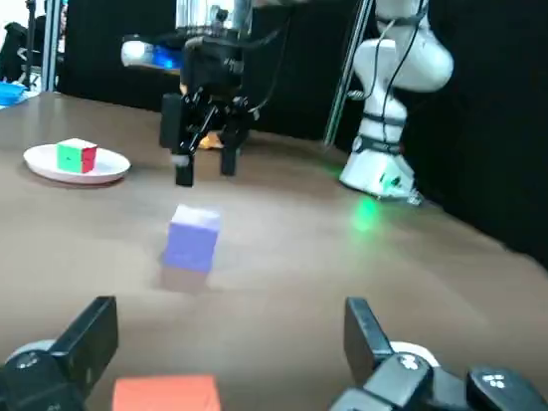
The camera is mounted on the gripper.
The orange block is the target. How far do I shift sideways and vertically to align?
[1] 4.5 cm right; 9.0 cm up [2] 4.5 cm right; 9.0 cm down [3] 4.5 cm left; 9.0 cm up [4] 4.5 cm left; 9.0 cm down
4
4.4 cm forward along the gripper axis — would that still leave it short of the orange block?
[1] No [2] Yes
2
